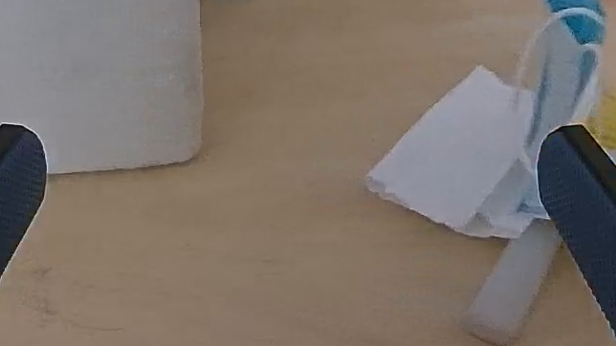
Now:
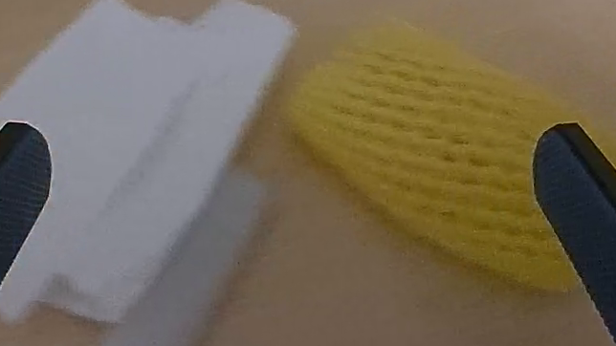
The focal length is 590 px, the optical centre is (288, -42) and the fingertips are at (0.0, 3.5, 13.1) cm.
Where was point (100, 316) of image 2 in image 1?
[506, 236]
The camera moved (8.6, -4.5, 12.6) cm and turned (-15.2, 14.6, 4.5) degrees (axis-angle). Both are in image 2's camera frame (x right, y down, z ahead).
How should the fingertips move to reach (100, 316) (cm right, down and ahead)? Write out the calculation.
In image 1: (506, 236)
Lens distortion: significant, but it mostly cancels in the depth
Corrected for the turn = (506, 236) rotated by (15.2, -14.6, -4.5) degrees = (349, 42)
Shift in y = 42 - 316 = -274 px
Pixels from centre = 42 - (-42) = 84 px
Depth = (focal length * move down - pixels from centre * move ahead) / shift = (590 * (-4.5) - 84 * 12.6) / (-274) = (-2655 - 1058.4) / (-274) = -3713.4 / (-274) = 13.6 cm
Right of the camera ~ -5.2 cm
Down from the camera ~ 10.0 cm
From the fingertips = (right, down, depth) - fingertips = (-5.2, 10.0, 13.6) - (0.0, 3.5, 13.1) = (-5.2, 6.5, 0.5) cm
Would closing now pinch that exact spot? no
